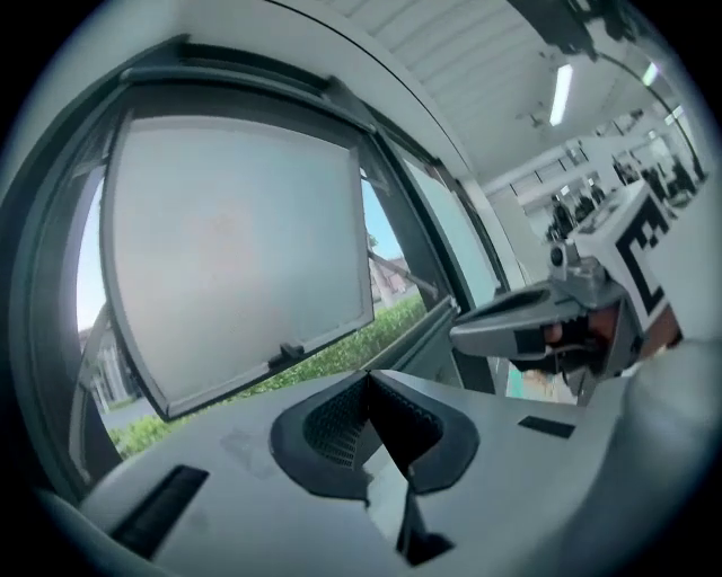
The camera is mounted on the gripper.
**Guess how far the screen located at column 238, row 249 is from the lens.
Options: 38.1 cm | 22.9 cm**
38.1 cm

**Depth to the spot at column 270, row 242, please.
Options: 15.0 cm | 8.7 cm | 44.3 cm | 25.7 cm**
44.3 cm

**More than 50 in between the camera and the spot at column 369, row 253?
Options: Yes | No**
No

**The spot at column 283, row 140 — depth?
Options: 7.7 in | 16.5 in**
16.5 in

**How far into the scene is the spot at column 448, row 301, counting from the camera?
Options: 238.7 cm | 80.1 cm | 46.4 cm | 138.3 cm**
46.4 cm

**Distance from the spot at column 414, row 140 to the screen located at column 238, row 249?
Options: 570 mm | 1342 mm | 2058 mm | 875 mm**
2058 mm

